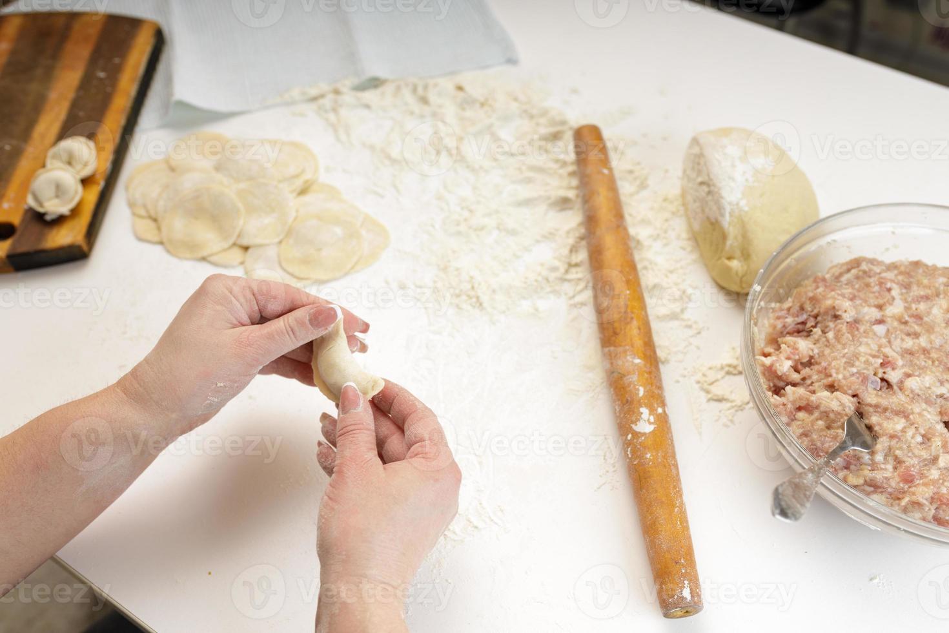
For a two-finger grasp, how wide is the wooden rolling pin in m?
About 0.04m.
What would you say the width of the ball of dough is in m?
It's about 0.11m across.
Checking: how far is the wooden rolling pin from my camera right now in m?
0.77m.
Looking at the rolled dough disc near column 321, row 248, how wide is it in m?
Just about 0.07m.
